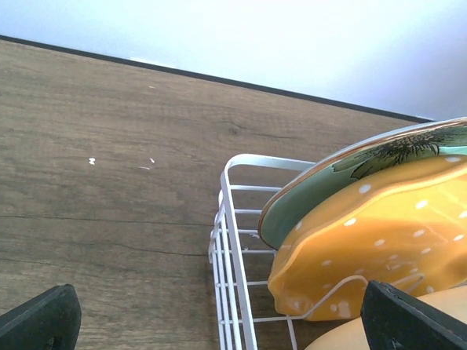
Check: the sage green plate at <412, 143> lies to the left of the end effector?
no
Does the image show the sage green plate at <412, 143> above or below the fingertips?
In the image, the sage green plate at <412, 143> is above the fingertips.
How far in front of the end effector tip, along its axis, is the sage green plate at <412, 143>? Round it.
The sage green plate at <412, 143>: 9 centimetres.
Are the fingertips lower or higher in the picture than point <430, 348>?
In the picture, the fingertips appear higher than point <430, 348>.
